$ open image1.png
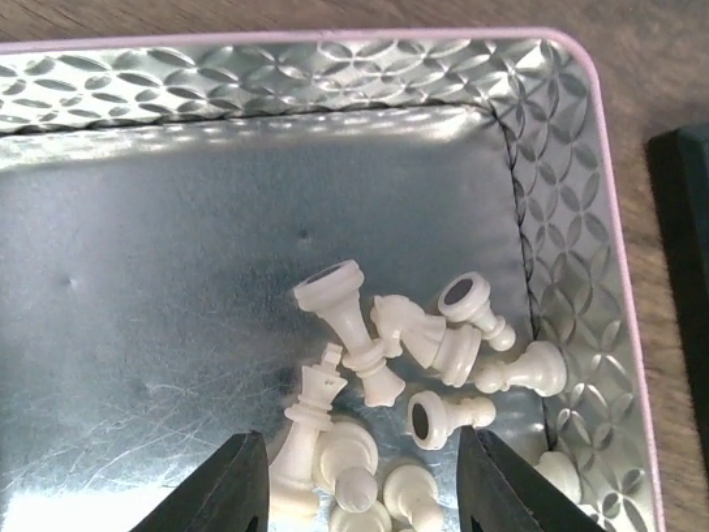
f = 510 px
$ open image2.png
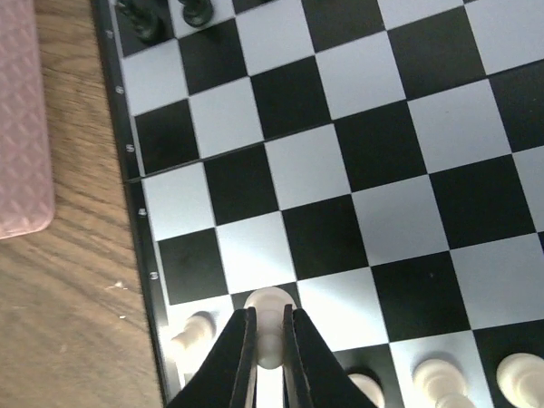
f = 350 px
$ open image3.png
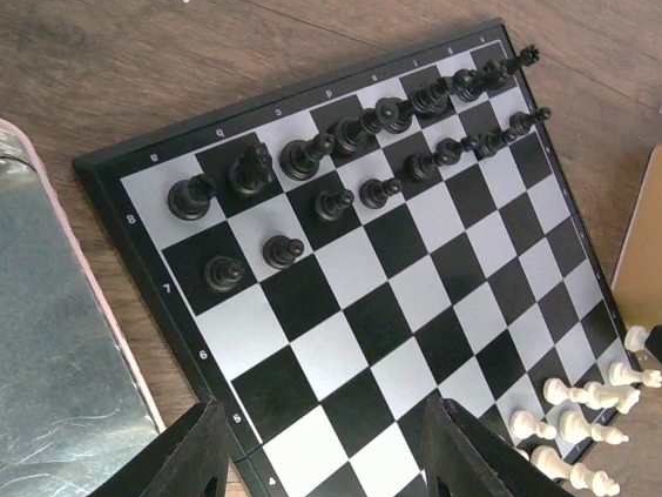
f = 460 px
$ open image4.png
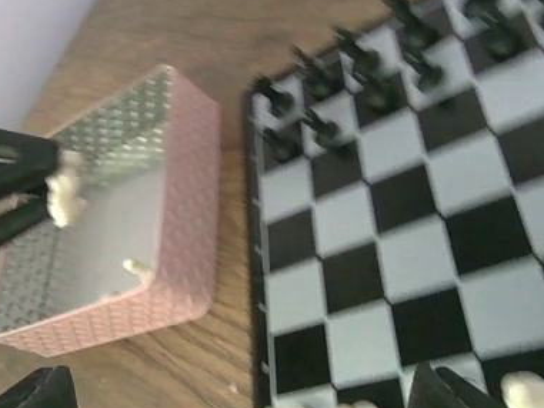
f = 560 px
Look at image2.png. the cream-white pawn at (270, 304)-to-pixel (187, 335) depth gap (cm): 4
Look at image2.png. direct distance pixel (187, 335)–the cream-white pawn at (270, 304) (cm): 6
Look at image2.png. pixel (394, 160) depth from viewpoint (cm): 15
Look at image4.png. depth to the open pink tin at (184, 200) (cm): 34
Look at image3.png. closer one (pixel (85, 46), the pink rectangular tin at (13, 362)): pink rectangular tin at (13, 362)
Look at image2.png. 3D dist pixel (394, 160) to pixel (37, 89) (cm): 21
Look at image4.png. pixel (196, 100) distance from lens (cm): 39
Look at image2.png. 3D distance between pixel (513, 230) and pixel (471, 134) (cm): 4
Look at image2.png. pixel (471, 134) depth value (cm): 14
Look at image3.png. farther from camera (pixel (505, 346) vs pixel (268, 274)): pixel (505, 346)
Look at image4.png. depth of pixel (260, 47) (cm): 42
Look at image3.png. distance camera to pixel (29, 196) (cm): 18
